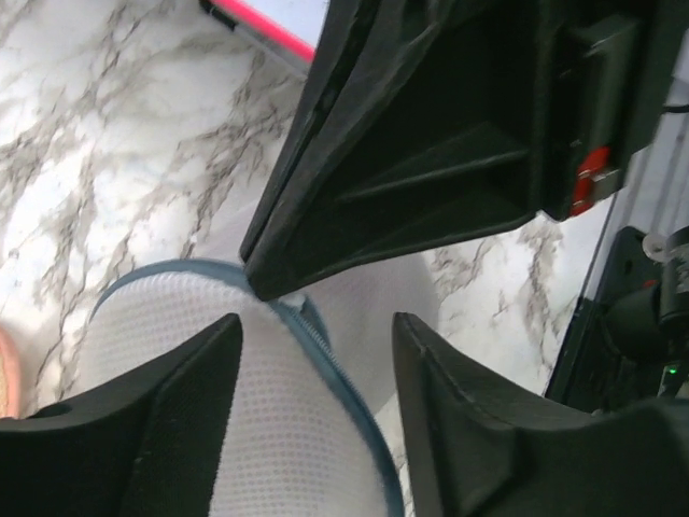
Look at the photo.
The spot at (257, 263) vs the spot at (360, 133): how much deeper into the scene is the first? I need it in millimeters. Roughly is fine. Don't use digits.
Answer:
twenty-three millimetres
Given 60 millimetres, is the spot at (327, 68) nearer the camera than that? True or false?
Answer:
false
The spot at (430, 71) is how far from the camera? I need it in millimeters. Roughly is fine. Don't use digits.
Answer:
one hundred four millimetres
